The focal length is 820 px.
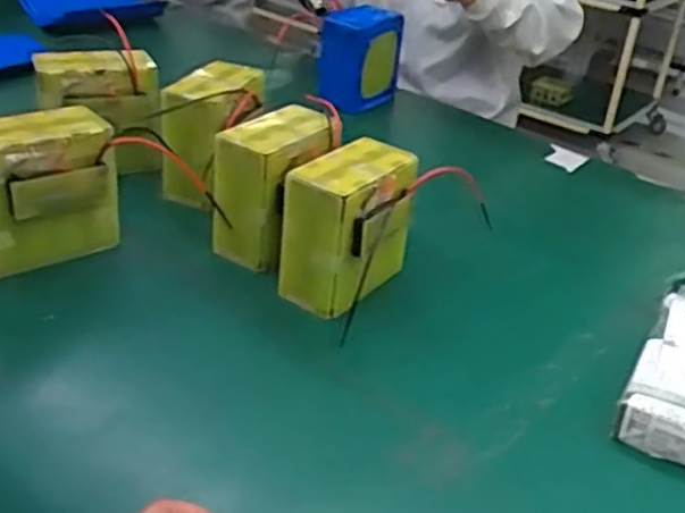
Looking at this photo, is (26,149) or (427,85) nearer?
(26,149)

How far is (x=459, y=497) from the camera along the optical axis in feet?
2.227

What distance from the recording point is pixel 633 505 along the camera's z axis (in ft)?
2.252

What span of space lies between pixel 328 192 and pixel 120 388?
10.87 inches

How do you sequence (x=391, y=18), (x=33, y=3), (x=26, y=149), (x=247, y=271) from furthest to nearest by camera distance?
(x=33, y=3) → (x=391, y=18) → (x=247, y=271) → (x=26, y=149)

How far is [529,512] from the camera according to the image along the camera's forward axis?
675 mm

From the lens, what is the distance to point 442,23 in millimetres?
1461

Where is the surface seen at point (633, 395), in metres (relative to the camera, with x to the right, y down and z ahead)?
(0.254, 0.122, 0.715)

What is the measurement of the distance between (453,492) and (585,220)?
601mm

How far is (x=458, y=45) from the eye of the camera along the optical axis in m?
1.499

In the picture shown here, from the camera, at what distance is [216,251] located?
90.9 cm

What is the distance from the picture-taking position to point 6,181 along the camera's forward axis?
2.567ft

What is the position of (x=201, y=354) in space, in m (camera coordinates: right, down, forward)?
(-0.141, 0.098, 0.828)

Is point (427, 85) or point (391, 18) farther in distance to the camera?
point (427, 85)

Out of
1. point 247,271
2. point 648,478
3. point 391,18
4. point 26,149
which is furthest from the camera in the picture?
point 391,18

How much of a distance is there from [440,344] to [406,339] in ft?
0.111

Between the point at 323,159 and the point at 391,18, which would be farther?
the point at 391,18

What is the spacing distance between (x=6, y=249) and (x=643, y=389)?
619mm

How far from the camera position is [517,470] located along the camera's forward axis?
2.320 feet

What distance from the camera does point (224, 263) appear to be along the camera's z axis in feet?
2.977

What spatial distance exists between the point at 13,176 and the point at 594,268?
64.0cm

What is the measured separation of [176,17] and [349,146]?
751mm

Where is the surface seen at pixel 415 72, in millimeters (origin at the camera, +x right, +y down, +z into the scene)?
(135, -343, 1528)
